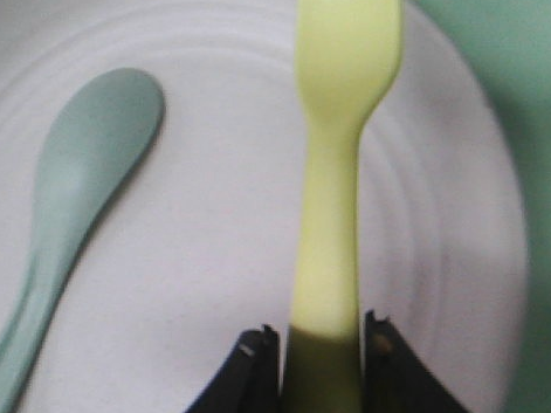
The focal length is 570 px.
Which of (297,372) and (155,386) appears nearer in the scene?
(297,372)

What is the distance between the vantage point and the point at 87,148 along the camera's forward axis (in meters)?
0.201

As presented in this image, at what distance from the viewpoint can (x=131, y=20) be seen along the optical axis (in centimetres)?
21.4

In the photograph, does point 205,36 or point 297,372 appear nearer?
point 297,372

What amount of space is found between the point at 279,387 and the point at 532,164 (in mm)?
142

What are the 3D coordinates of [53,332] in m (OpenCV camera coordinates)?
(-0.078, 0.044, 0.208)

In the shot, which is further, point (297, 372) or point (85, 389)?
point (85, 389)

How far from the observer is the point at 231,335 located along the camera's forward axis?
199mm

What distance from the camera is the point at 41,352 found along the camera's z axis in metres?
0.207

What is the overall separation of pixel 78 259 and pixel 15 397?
5.1 cm

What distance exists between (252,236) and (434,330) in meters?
0.069

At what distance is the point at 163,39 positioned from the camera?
0.215 metres

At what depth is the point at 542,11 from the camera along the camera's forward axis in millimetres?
199

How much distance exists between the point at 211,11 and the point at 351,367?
15.6 cm

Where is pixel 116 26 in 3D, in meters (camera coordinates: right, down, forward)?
(-0.057, -0.065, 0.215)

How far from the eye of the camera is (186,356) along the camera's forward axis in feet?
0.657

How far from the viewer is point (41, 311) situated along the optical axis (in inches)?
8.09

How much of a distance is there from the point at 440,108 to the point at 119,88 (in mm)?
112

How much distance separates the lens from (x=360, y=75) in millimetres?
126

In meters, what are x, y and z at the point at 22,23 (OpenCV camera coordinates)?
(-0.088, -0.064, 0.210)

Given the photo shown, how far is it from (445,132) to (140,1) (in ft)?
0.384
